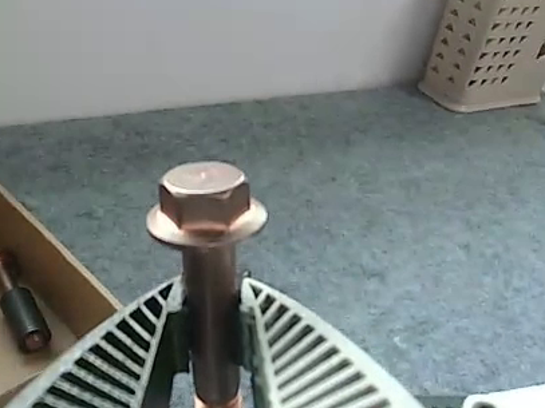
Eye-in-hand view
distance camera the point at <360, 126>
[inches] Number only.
24.2
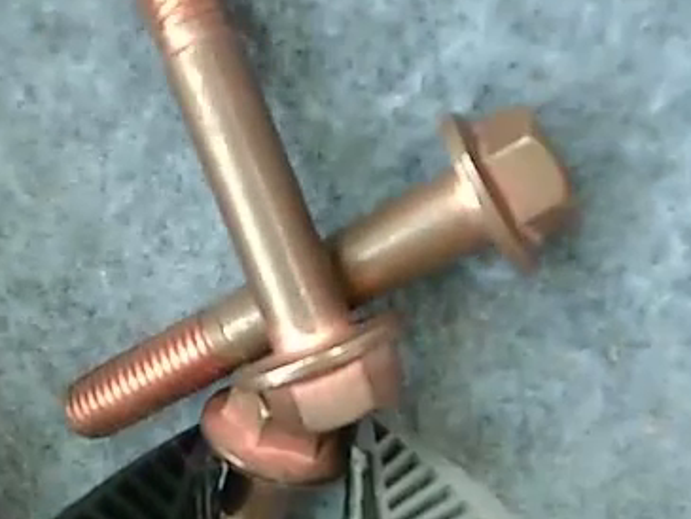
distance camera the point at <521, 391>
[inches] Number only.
4.6
